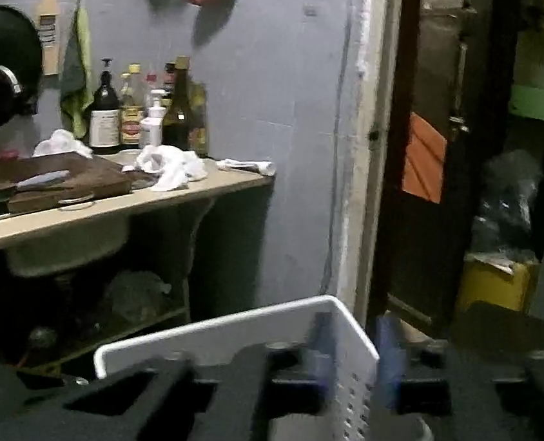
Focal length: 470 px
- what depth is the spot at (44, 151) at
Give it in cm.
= 118.3
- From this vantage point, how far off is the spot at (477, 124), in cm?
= 155.2
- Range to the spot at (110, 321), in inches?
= 45.5
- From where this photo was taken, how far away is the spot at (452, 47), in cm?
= 153.9
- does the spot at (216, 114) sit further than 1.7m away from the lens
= Nope
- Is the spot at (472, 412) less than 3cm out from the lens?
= Nope
